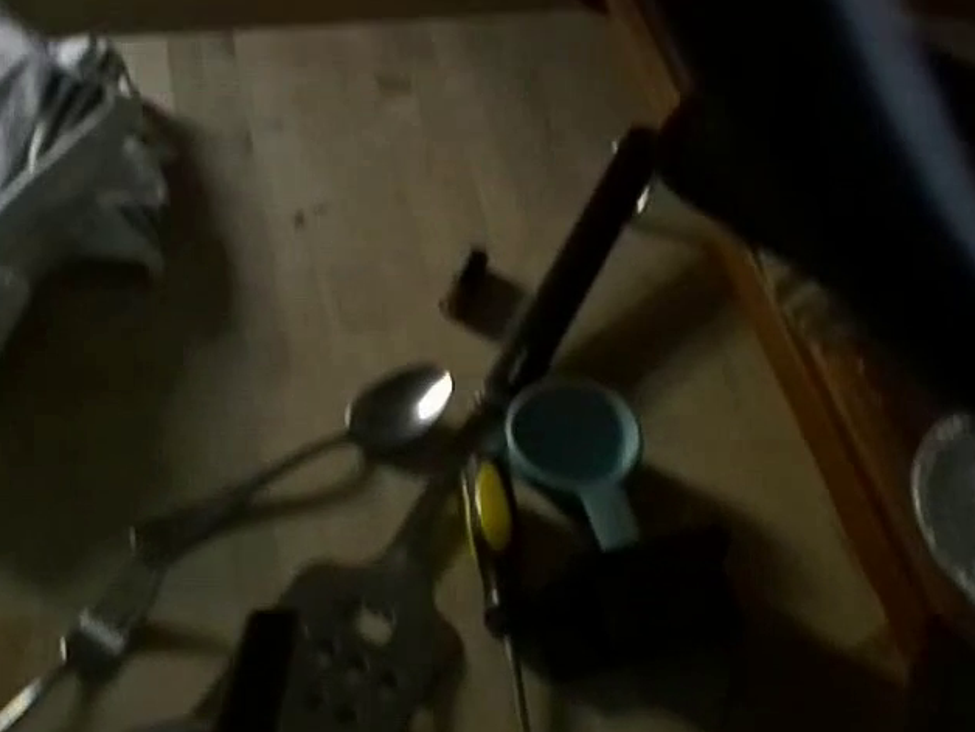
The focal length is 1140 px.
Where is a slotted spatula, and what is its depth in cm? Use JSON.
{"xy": [405, 583], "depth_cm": 57.9}
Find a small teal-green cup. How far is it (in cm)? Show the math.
Location: (570, 434)
Edge pixels: (510, 465), (637, 465)
Span in pixels = 637 - 510 = 127 px
Real span ≈ 6.5 cm
Distance from the camera = focal length × real span / span in pixels = 1140 × 6.5 / 127 = 58.3 cm
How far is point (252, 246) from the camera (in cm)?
69.9
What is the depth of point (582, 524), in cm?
58.9
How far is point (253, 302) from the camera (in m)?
0.675
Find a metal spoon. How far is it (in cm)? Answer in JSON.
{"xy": [402, 409], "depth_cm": 63.5}
